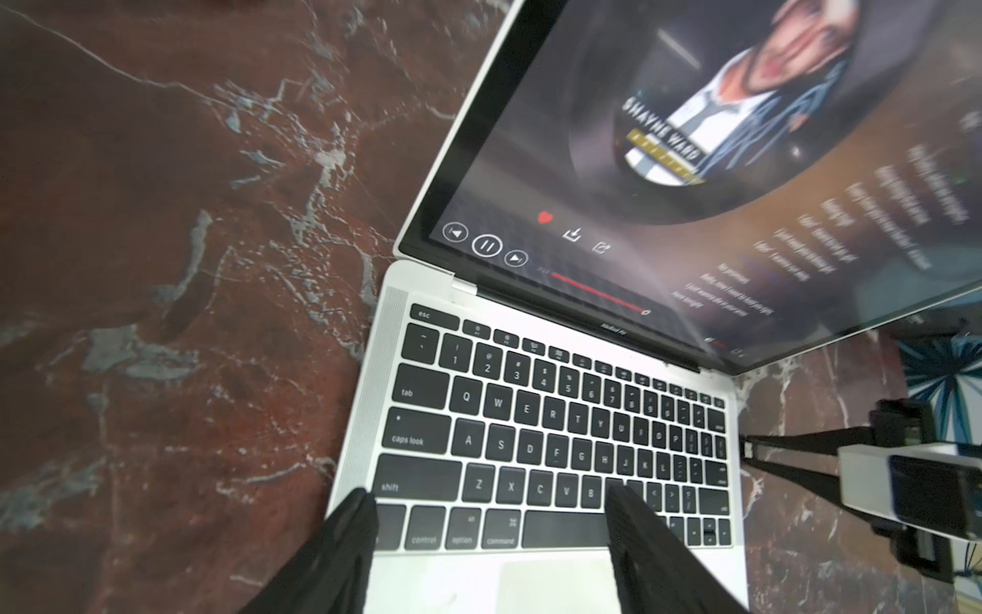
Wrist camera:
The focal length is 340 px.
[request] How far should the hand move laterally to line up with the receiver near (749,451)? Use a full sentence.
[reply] Centering the tool tip on the receiver near (749,451) calls for a sideways translation of 22.4 centimeters right.
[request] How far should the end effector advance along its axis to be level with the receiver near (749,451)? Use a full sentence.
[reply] Only counting the approach direction, the receiver near (749,451) is forward of the fingertip plane by 14.9 centimeters.
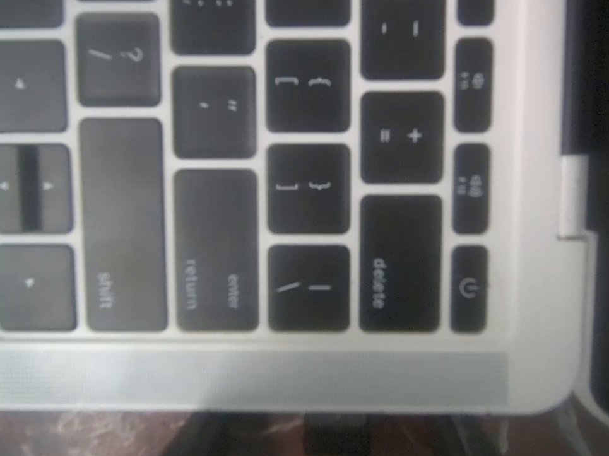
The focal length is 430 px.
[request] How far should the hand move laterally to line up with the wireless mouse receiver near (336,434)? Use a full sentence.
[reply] Centering the tool tip on the wireless mouse receiver near (336,434) calls for a sideways translation of 0.1 centimeters right.
